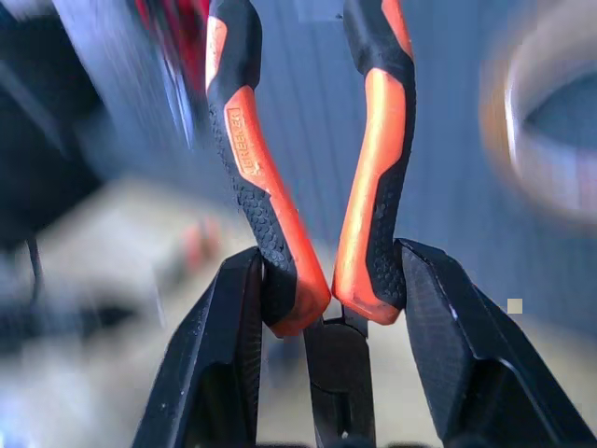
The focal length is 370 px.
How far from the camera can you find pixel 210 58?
0.096 metres

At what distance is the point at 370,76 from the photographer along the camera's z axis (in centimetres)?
9.3

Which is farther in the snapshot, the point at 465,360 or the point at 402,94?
the point at 402,94

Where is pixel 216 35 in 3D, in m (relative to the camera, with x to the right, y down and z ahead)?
(-0.020, -0.049, 0.096)

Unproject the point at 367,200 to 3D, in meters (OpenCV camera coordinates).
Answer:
(0.017, -0.005, 0.087)

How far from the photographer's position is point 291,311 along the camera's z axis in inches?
3.36

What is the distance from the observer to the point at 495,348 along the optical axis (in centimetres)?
6.1

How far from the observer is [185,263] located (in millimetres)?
464

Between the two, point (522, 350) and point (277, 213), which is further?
point (277, 213)

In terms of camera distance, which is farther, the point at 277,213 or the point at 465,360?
the point at 277,213

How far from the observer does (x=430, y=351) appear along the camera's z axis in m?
0.076

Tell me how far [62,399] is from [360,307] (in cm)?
39.8

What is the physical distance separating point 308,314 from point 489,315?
38 millimetres

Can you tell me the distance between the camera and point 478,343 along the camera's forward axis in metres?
0.062

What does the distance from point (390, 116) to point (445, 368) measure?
0.057 m

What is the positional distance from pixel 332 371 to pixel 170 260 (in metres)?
0.417

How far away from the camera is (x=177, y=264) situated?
0.466 metres

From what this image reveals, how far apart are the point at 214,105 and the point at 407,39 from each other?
52 mm

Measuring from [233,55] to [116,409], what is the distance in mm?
362

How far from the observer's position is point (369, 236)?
8.6 centimetres

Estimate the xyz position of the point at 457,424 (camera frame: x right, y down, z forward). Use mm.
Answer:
(31, 38, 68)
